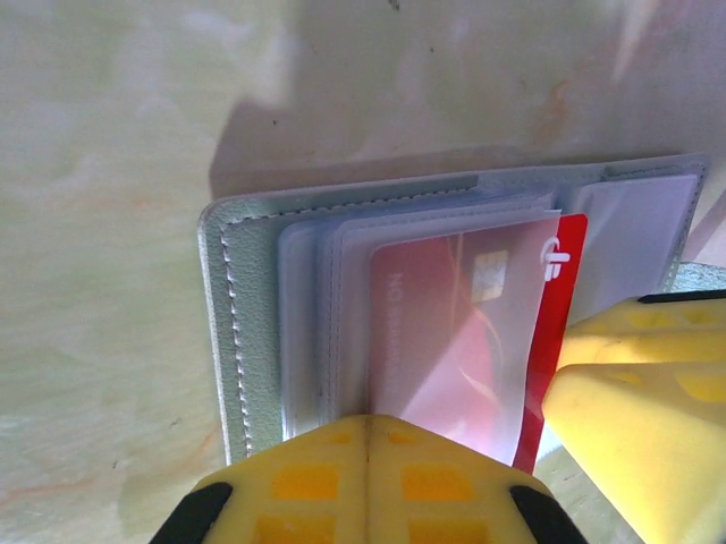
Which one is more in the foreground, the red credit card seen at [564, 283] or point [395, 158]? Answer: Point [395, 158].
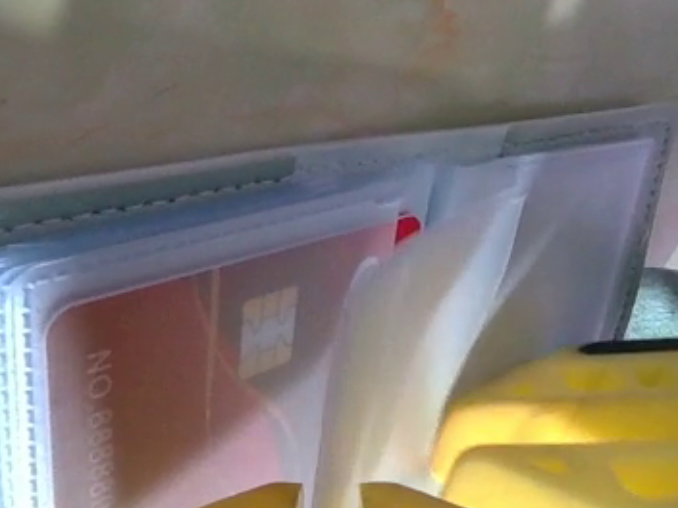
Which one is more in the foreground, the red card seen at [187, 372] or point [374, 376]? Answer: The red card seen at [187, 372].
